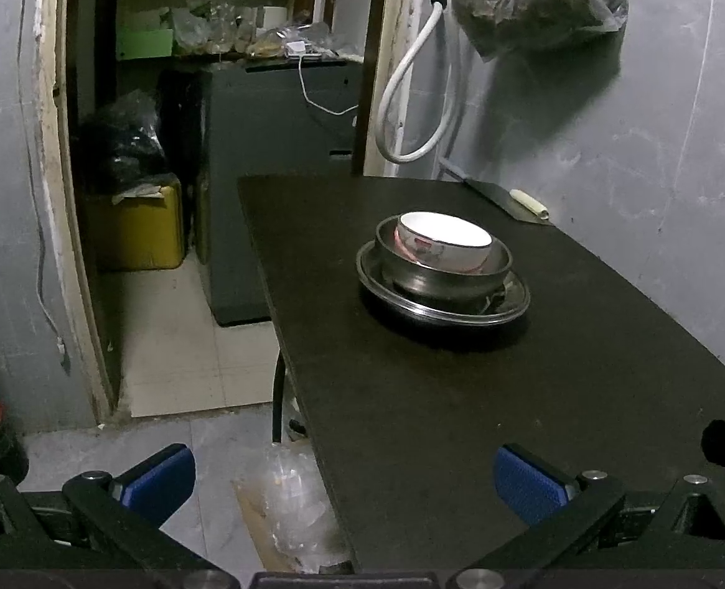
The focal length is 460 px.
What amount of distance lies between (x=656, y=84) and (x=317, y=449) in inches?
24.19

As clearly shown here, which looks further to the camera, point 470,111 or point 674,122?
point 470,111

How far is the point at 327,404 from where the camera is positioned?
1.013ft

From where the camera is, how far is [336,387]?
325mm

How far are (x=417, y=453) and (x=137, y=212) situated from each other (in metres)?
1.766

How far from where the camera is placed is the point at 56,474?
0.969 m

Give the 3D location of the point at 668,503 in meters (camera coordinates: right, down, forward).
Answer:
(0.062, 0.041, 0.072)

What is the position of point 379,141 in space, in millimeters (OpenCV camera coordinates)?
(35, -308, 903)

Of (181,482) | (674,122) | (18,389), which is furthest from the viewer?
(18,389)

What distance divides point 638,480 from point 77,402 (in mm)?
1284

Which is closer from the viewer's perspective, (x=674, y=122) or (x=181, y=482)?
(x=181, y=482)

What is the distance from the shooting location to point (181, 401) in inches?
50.03

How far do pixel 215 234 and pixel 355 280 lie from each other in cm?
107.6

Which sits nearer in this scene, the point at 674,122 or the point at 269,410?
the point at 674,122

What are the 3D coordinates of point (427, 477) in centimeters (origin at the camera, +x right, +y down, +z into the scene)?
(4.0, 11.0, 26.3)

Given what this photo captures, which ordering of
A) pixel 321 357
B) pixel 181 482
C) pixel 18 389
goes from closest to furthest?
pixel 181 482 → pixel 321 357 → pixel 18 389

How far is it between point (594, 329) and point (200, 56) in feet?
6.715

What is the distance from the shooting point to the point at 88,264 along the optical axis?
3.381ft

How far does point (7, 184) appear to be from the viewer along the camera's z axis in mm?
752

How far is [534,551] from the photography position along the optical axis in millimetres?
63

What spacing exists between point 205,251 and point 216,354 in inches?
14.64

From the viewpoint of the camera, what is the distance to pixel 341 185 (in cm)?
72.3

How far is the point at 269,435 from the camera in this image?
1.224 meters
